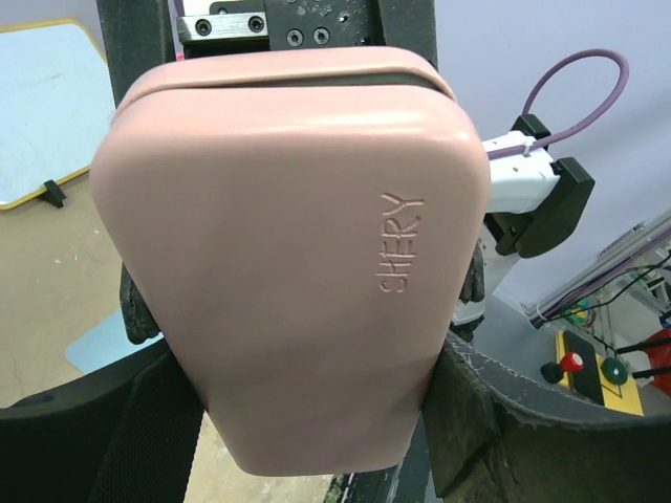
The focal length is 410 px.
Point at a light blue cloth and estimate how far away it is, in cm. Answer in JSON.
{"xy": [106, 345], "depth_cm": 51.1}
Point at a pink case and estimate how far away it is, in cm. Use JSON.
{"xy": [291, 215], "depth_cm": 7.2}
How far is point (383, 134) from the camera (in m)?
0.06
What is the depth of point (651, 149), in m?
0.69
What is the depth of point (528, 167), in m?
0.35
